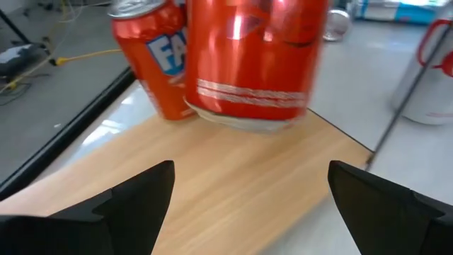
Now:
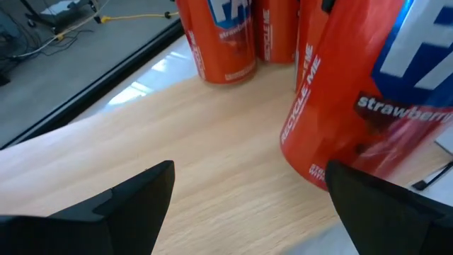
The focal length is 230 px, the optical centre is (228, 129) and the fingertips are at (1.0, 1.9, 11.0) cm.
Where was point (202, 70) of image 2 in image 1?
[159, 110]
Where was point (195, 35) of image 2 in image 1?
[147, 82]
